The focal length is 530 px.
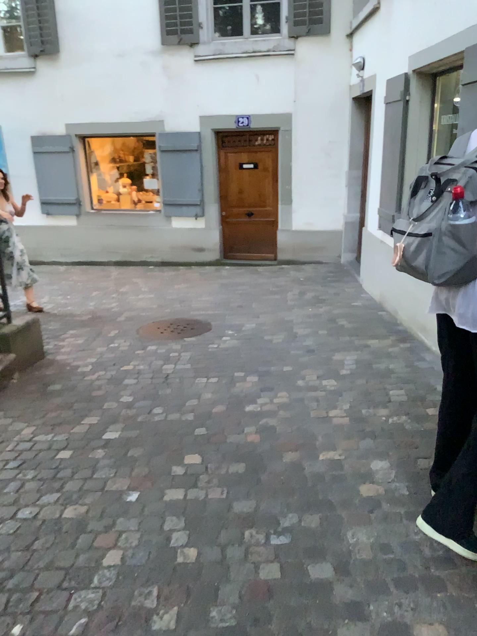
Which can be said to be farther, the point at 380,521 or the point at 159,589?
the point at 380,521

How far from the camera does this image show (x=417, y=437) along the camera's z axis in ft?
9.05

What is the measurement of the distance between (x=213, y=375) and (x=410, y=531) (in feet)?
6.70

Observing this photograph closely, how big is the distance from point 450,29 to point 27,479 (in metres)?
3.86

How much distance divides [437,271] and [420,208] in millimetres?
222

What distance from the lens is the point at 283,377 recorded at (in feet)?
12.3

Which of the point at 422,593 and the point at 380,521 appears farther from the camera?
the point at 380,521

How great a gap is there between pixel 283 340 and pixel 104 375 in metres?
1.54

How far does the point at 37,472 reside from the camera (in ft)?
8.84

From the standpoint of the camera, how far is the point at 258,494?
2.37 m

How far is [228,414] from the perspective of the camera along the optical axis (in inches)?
126

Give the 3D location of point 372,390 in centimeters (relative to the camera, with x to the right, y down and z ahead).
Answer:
(87, 51, 342)

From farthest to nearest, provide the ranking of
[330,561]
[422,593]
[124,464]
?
[124,464], [330,561], [422,593]

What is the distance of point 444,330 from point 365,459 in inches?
36.9

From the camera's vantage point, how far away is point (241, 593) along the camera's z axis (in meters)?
1.81

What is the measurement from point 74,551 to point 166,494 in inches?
18.8

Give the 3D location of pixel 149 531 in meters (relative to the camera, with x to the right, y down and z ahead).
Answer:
(-0.36, 0.90, 2.17)

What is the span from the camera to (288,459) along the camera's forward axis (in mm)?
2650

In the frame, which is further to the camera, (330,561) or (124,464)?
(124,464)

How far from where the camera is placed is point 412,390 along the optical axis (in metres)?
3.37

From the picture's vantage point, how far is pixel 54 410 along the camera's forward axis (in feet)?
11.3

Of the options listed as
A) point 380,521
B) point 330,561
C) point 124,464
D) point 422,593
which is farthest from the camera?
point 124,464

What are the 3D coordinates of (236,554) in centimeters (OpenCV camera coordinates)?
(-1, 91, 200)
